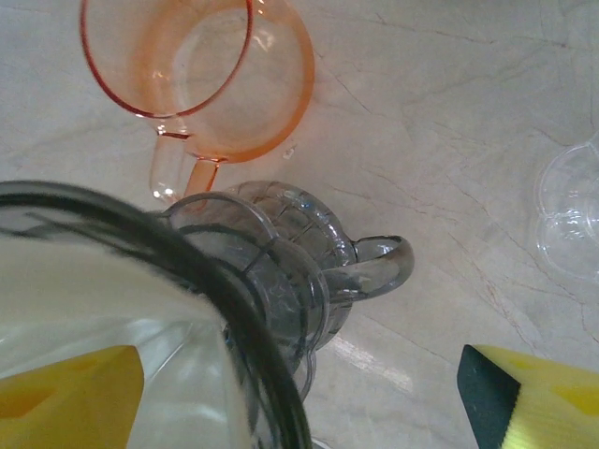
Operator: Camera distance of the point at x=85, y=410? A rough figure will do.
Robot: 70 mm
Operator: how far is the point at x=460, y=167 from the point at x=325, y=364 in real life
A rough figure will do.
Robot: 148 mm
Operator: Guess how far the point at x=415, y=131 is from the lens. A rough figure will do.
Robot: 215 mm
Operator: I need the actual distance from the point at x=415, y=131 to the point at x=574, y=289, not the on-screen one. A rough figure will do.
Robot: 128 mm
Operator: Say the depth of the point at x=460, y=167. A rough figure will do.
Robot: 213 mm
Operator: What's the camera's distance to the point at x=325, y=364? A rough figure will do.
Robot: 240 mm
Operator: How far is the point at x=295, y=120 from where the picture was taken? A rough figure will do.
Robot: 226 mm
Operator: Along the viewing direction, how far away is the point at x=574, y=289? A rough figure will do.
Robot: 208 mm
